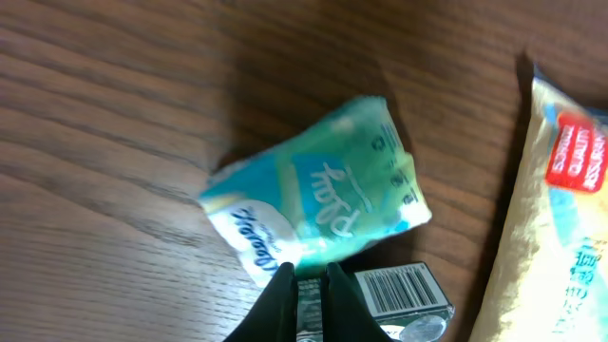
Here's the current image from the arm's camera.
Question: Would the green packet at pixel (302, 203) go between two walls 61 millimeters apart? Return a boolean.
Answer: true

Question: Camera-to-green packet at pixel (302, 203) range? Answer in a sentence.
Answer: The estimated depth of the green packet at pixel (302, 203) from the camera is 104 millimeters.

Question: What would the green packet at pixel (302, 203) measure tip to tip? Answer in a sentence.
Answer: The estimated length of the green packet at pixel (302, 203) is 71 millimeters.

